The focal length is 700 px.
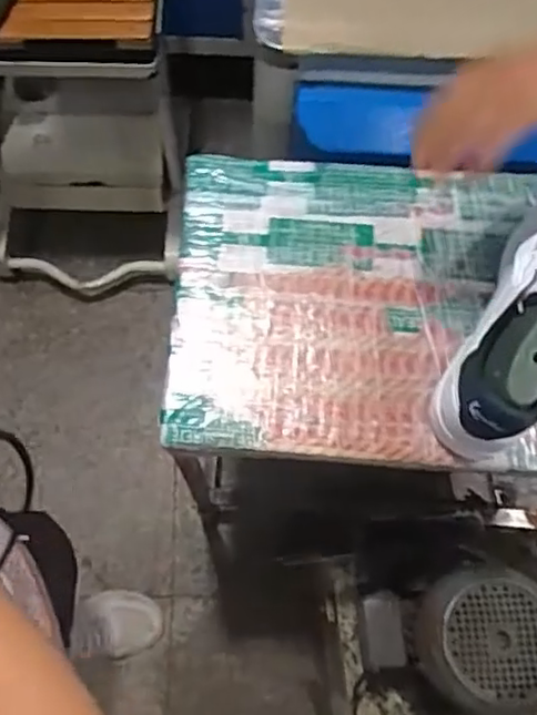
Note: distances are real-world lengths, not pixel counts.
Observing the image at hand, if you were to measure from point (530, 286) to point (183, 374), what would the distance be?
12.69 inches

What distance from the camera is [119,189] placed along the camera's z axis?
1370 millimetres

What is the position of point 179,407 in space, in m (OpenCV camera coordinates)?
(-0.087, 0.047, 0.680)

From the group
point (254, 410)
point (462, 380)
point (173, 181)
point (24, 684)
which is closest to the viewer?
point (24, 684)

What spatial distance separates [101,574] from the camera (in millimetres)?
1306

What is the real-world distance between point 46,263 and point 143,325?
0.793 ft

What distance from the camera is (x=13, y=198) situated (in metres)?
1.39

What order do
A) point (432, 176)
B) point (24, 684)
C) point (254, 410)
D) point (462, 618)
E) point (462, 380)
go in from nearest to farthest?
1. point (24, 684)
2. point (462, 380)
3. point (254, 410)
4. point (432, 176)
5. point (462, 618)

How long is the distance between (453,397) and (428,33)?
38.0 cm

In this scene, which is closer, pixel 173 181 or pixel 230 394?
pixel 230 394

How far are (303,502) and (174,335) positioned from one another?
0.70 m

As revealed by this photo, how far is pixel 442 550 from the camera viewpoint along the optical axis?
1.28 metres

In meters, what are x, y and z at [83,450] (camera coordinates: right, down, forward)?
(-0.368, 0.183, 1.388)

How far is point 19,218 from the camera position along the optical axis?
55.67 inches

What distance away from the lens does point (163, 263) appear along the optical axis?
4.750 feet

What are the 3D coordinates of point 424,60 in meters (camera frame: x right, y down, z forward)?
(0.164, -0.315, 0.742)

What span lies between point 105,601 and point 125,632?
64mm

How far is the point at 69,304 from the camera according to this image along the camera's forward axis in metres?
1.46

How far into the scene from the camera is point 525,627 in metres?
0.87

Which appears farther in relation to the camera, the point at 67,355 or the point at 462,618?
the point at 67,355

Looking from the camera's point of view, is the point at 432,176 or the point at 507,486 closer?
the point at 432,176

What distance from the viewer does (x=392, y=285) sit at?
0.73 m
